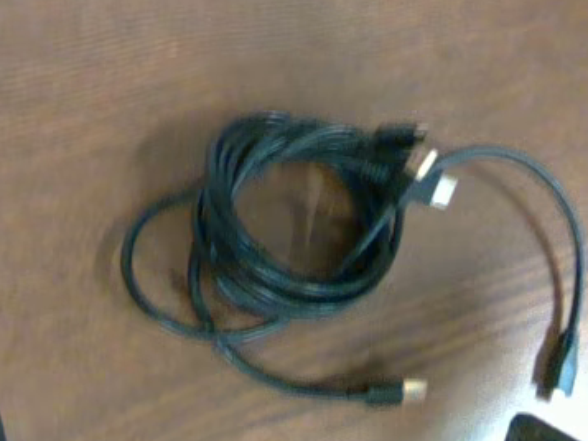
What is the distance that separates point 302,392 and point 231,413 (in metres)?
0.038

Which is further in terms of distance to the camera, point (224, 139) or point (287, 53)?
point (287, 53)

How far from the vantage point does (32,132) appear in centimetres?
27.1

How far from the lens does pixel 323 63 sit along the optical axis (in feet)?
1.105

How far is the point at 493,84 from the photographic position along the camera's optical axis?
374 mm

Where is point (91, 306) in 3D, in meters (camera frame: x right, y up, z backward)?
(-0.100, -0.043, -0.256)

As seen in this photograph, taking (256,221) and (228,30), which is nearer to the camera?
(256,221)

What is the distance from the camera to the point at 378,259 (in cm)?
28.2

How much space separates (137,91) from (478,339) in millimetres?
242

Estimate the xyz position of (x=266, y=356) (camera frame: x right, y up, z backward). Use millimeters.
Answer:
(-15, -71, -276)

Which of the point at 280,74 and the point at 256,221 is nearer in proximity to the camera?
the point at 256,221

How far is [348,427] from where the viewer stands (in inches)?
11.01

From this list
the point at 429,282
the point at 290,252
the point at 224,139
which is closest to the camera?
the point at 224,139

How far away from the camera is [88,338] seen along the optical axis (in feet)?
0.827

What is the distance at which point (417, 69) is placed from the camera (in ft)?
1.173

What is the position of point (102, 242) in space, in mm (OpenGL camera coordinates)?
(-97, -11, -266)

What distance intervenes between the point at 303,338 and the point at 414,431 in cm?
8.0

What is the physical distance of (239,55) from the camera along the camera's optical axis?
32.1 cm

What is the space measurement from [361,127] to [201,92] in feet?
0.323

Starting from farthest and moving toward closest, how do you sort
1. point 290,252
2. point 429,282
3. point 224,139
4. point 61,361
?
1. point 429,282
2. point 290,252
3. point 224,139
4. point 61,361

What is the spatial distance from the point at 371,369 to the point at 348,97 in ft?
0.535

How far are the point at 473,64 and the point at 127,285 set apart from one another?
10.63 inches

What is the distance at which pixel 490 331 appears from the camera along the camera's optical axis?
321mm
